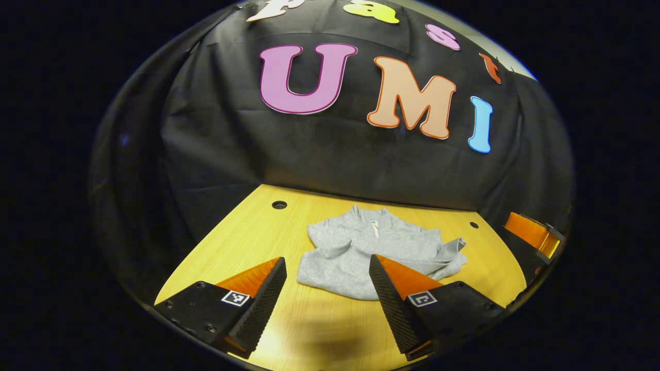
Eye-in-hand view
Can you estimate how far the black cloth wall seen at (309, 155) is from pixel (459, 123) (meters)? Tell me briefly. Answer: My estimate is 0.579 meters.
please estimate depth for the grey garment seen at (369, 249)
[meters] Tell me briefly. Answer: Looks like 0.402 meters.
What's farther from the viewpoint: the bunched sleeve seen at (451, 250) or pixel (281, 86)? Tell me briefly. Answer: That would be pixel (281, 86).
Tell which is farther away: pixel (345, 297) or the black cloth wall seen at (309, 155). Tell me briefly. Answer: It would be the black cloth wall seen at (309, 155).
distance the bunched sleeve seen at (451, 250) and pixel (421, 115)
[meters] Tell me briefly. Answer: I get 0.486 meters.
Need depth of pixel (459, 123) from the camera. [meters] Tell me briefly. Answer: That's 0.421 meters.
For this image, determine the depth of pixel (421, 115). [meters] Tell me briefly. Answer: I'd estimate 0.438 meters.
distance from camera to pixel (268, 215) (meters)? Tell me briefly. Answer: Roughly 0.476 meters from the viewpoint.
